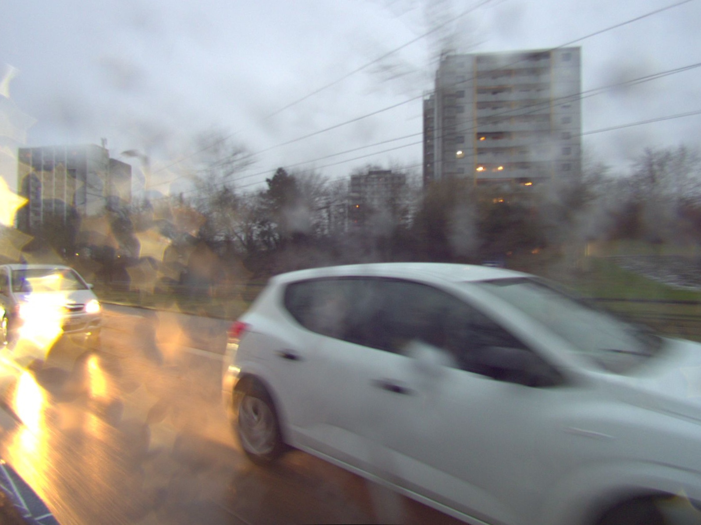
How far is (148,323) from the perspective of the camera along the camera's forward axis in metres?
12.3

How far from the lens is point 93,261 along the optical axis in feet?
262

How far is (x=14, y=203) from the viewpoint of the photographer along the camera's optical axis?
116 ft

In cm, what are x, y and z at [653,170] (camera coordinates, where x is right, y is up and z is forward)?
(4511, 1339, 6458)

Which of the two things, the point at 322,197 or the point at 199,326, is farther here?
the point at 322,197

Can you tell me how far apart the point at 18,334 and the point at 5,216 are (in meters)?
34.6

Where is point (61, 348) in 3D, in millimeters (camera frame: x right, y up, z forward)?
(-6203, -1805, 9446)

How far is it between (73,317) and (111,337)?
34.7 inches

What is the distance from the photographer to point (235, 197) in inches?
569

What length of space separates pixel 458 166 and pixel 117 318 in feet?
36.5

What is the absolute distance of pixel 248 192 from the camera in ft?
47.7

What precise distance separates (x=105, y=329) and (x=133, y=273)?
7182 cm

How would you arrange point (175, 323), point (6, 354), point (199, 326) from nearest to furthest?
point (6, 354), point (199, 326), point (175, 323)

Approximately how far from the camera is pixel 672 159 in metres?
61.0

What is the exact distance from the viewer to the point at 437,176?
2315 cm

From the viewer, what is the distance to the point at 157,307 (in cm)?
1586

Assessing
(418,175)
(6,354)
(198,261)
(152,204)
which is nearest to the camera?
(6,354)

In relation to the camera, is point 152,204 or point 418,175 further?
point 152,204

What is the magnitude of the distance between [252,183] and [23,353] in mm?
7480

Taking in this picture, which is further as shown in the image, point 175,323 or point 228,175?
point 228,175

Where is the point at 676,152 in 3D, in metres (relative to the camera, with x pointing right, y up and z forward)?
(46.09, 15.12, 61.22)

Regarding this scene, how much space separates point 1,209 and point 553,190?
50.0 metres

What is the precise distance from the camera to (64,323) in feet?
31.6
